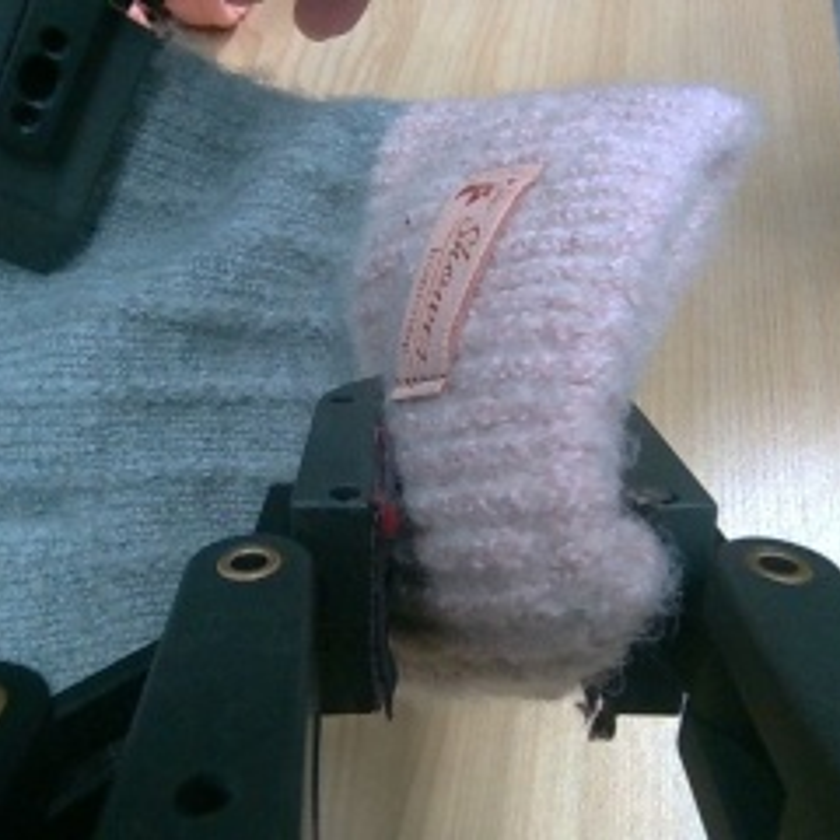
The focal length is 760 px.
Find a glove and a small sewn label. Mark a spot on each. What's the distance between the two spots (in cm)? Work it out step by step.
Glove: at (8, 425), depth ~ 12.7 cm
Small sewn label: at (477, 208), depth ~ 10.1 cm
Gap across the image ~ 8.1 cm
Depth gap = 12.7 - 10.1 = 2.6 cm
Distance = sqrt(gap across the image**2 + depth gap**2) = sqrt(8.1**2 + 2.6**2) = 8.5 cm
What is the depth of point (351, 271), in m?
0.13
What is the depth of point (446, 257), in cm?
10.0
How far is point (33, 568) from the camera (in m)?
0.12
